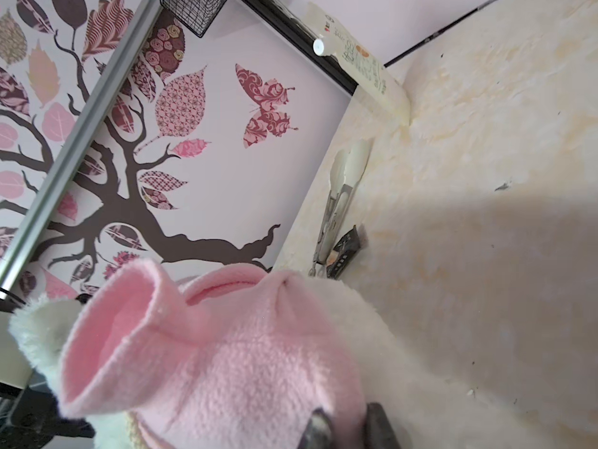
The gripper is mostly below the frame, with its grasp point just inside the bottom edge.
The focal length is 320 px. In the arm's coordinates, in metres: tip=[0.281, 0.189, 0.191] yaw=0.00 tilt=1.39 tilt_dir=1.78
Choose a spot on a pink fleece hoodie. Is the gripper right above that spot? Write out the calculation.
Pink fleece hoodie: pixel (223, 358)
Going straight down, the gripper lands at: (341, 421)
Gap right in the image: about -0.018 m
Gap up in the image: about 0.014 m
Image right, in the arm's axes = (cos(yaw), sin(yaw)) = (cos(0.00), sin(0.00)) = (1.000, 0.000)
Image up, in the arm's axes = (-sin(yaw), cos(yaw)) = (0.000, 1.000)
Move = gap right * image right + gap up * image up = -0.018 * (1.000, 0.000) + 0.014 * (0.000, 1.000) = (-0.018, 0.014) m
New position = tip + move = (0.281, 0.189) + (-0.018, 0.014) = (0.263, 0.203) m
Length of the move = sqrt((-0.018)^2 + 0.014^2) = 0.023 m
Lined up (within 0.02 m)? 0.023 >= 0.02, so no
